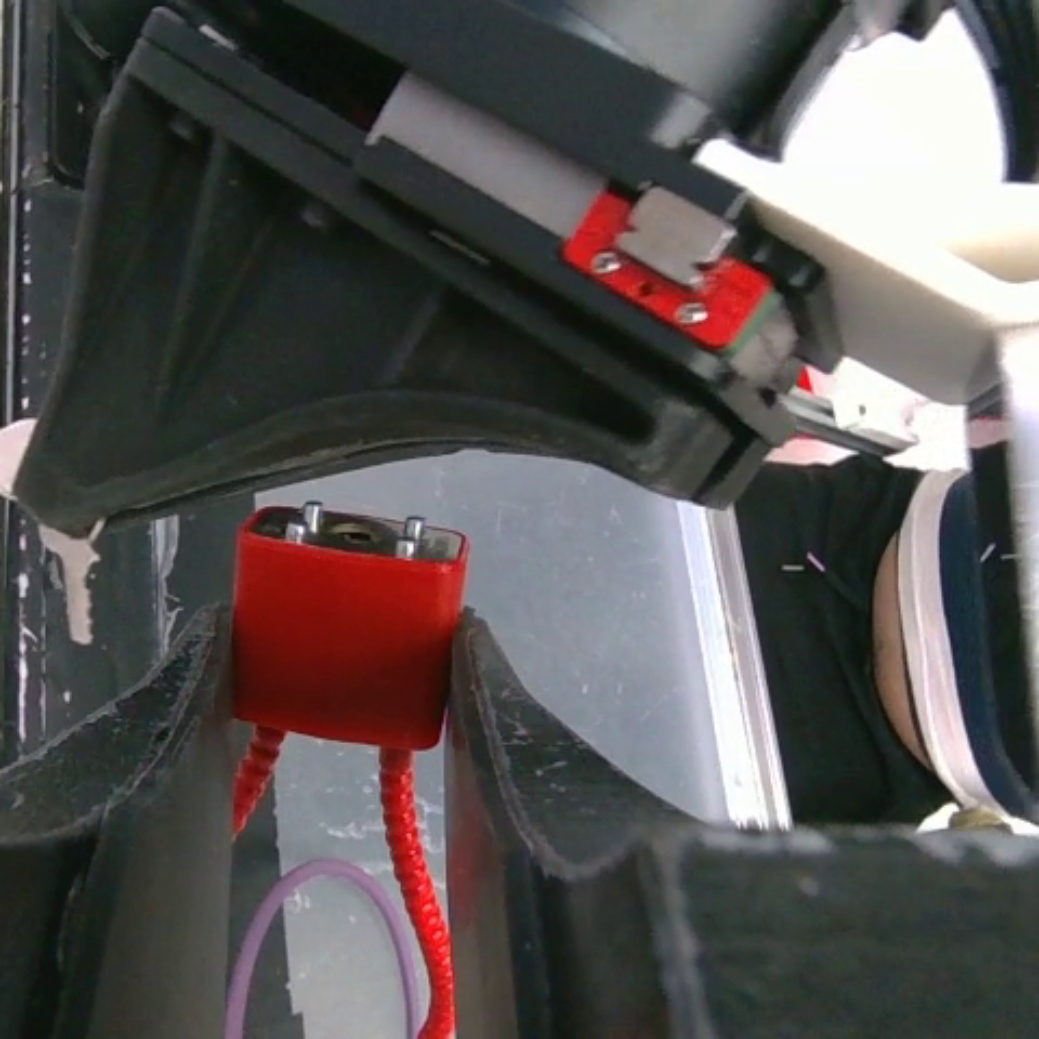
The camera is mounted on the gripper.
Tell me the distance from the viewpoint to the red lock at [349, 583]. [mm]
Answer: around 131 millimetres
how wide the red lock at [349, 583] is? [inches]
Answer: around 1.2 inches
